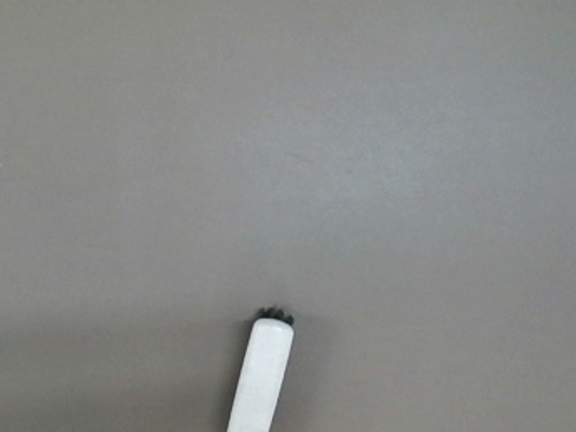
Measured from the camera, pixel (x=196, y=242) is 63.2 cm away.
Pixel (x=112, y=70) sits 63.0 cm from the camera.
The actual distance between pixel (x=112, y=70) and pixel (x=343, y=195) is close to 25.1 cm.
